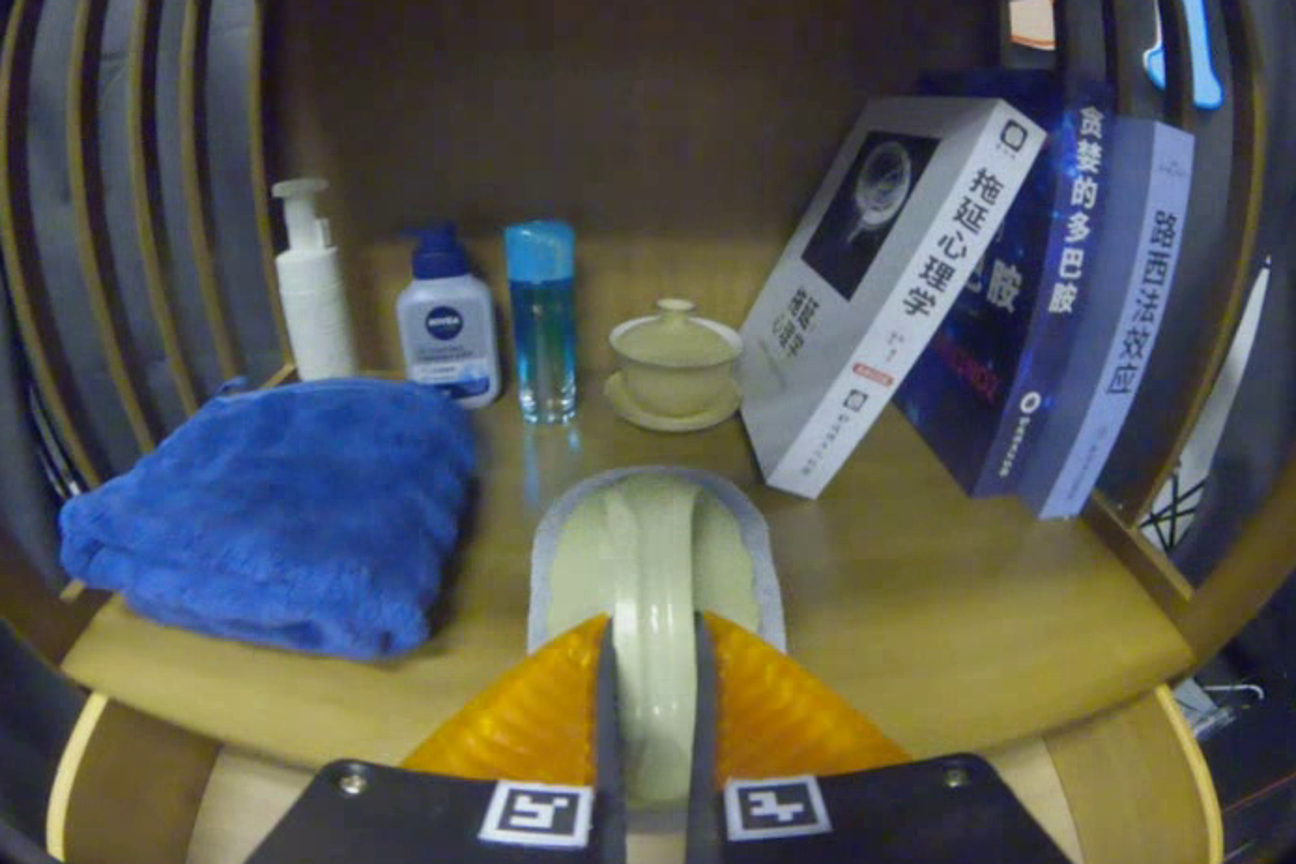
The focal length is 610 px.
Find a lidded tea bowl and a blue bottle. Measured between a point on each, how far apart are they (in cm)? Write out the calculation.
Lidded tea bowl: at (676, 360), depth ≈ 35.3 cm
Blue bottle: at (543, 318), depth ≈ 36.4 cm
Difference across the image ≈ 8.5 cm
Depth difference = 36.4 − 35.3 = 1.1 cm
Total distance = √(difference across the image² + depth difference²) = √(8.5² + 1.1²) = 8.6 cm
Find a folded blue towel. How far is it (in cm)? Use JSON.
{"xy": [279, 507], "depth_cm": 21.0}
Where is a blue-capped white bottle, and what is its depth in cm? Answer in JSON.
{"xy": [444, 328], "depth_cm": 37.6}
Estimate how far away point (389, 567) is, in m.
0.203
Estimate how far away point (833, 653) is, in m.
0.226
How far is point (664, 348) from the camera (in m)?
0.359
